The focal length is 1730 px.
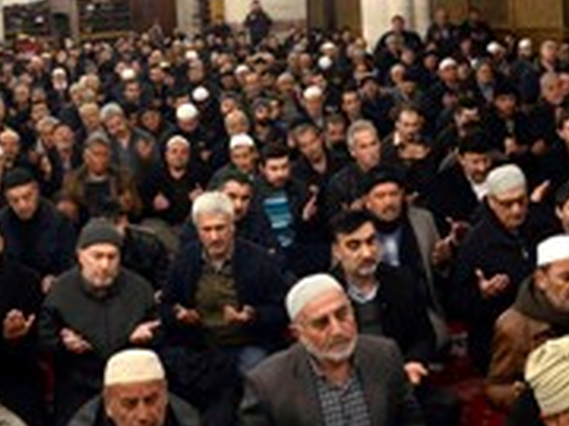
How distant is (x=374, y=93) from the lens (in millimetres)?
13805

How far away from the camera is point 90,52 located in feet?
76.6

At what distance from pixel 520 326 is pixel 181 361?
62.6 inches

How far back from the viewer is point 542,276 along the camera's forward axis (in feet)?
19.0

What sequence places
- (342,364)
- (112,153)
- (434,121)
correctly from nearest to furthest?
1. (342,364)
2. (112,153)
3. (434,121)

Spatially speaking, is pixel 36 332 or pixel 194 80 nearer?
pixel 36 332

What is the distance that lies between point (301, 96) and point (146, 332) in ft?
26.8

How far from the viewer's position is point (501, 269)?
716 cm

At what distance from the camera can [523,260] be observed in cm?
718

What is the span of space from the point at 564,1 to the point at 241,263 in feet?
37.9

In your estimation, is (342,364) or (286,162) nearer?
(342,364)

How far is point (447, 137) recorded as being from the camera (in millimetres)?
11085

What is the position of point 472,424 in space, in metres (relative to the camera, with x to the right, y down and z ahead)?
(0.79, 0.89, 7.25)

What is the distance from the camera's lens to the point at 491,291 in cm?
708

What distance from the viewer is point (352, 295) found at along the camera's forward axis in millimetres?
6390

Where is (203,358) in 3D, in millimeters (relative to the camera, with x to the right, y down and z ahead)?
(-321, 580, 6931)

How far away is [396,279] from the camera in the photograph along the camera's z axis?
251 inches

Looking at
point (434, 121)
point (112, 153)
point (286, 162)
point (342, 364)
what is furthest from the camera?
point (434, 121)

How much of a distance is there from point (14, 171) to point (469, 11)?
42.1 ft

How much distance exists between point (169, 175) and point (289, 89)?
4.69m

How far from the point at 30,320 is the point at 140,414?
2.31m

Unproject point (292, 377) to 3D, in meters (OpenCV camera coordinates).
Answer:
(0.02, 0.48, 5.09)
